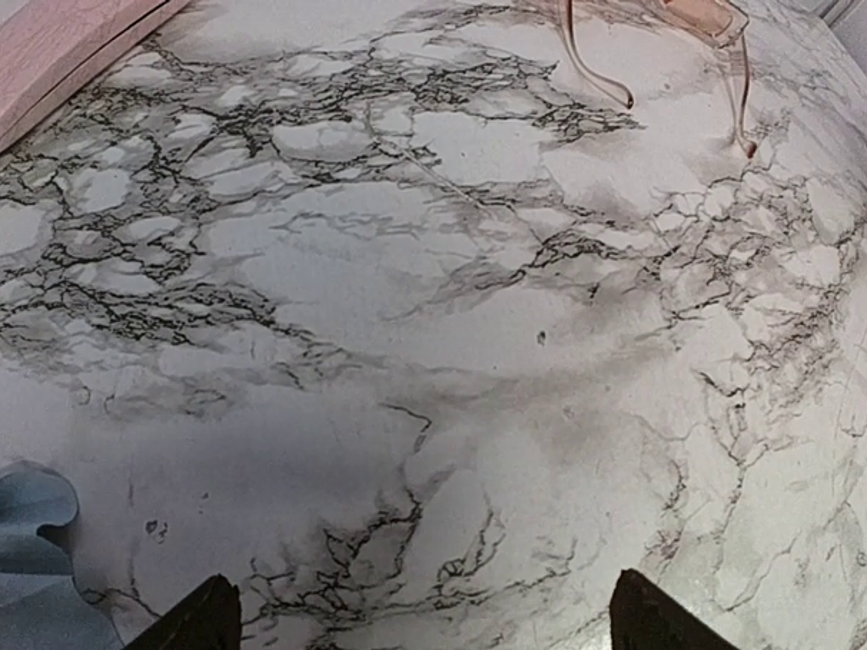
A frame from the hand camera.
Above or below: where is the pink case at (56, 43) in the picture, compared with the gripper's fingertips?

In the picture, the pink case at (56, 43) is above the gripper's fingertips.

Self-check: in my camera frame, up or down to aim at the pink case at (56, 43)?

Up.

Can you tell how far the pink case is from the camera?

137mm.

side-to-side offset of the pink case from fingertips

Roughly 157mm to the left for the pink case.

